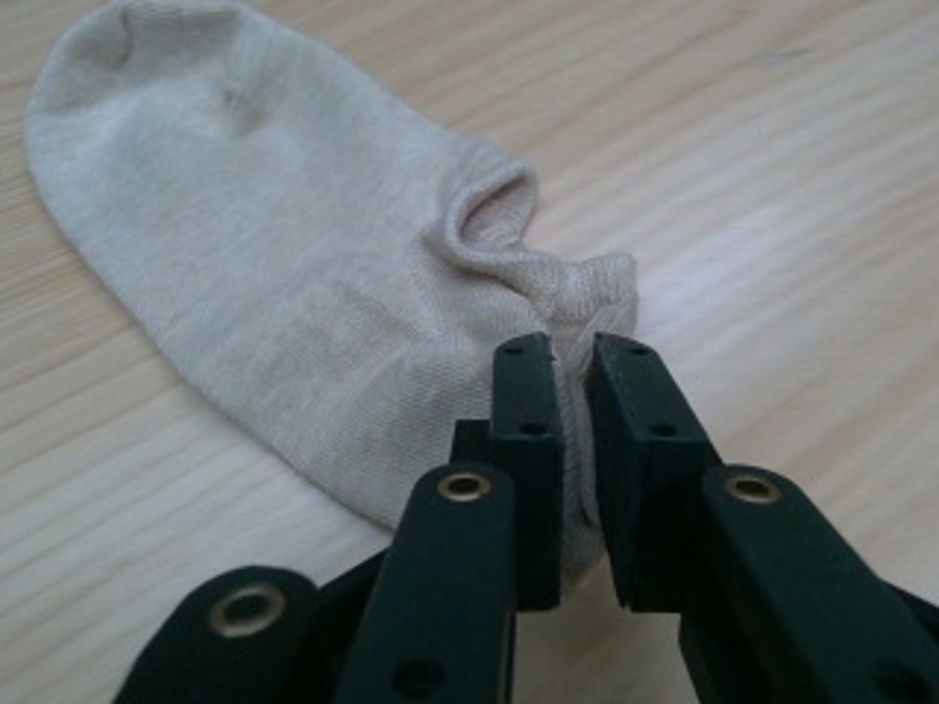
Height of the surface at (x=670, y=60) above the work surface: 0 cm
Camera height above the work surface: 11 cm
